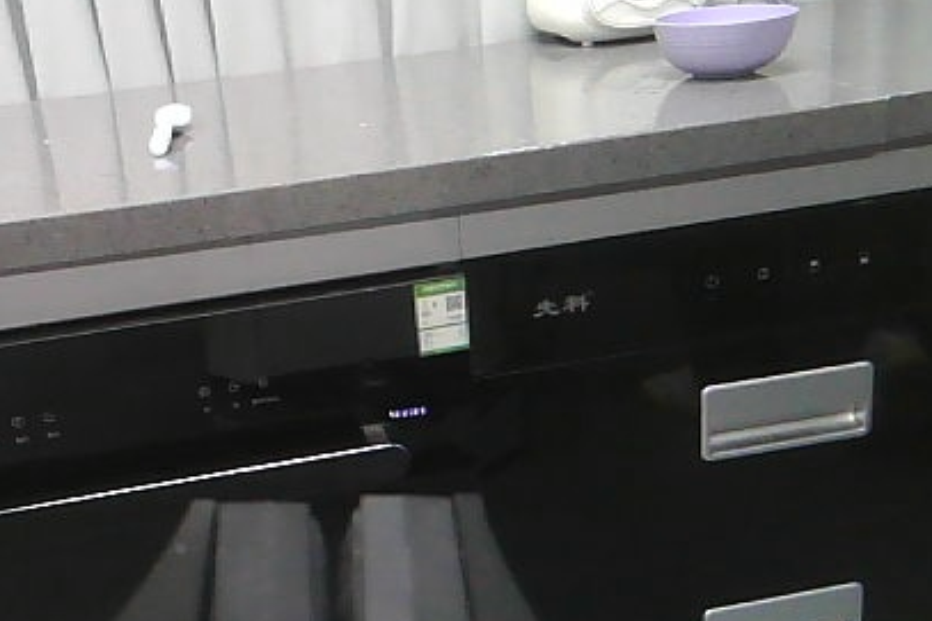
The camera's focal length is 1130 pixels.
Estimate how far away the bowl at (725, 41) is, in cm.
102.6
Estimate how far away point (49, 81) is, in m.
1.485
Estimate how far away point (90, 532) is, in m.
0.948
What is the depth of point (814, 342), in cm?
103.3
